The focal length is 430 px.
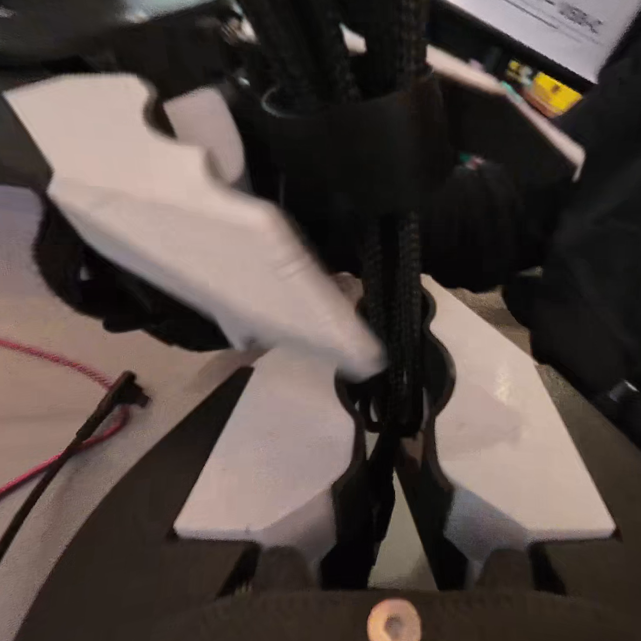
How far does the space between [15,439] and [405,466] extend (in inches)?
9.46

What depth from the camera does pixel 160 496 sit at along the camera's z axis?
7.3cm

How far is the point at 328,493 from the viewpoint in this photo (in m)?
0.068

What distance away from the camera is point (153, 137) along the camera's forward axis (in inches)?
3.52

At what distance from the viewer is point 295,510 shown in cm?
6.6

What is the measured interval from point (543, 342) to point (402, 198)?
28.1cm

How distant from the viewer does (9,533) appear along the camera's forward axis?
20.9 cm

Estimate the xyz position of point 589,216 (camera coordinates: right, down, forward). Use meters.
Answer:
(0.200, -0.076, 0.291)

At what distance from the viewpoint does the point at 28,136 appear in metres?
0.096

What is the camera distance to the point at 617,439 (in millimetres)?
69

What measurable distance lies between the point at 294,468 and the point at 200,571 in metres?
0.019

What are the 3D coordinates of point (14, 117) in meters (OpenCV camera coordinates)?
(-0.060, -0.041, 0.102)

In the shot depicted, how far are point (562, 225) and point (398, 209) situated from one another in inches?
11.69

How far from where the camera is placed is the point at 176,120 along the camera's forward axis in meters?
0.133

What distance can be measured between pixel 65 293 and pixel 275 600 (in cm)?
9.3

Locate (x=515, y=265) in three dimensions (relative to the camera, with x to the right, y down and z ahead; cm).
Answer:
(17.8, -4.9, 36.7)

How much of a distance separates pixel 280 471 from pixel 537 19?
59.0 cm

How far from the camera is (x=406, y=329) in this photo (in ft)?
0.319
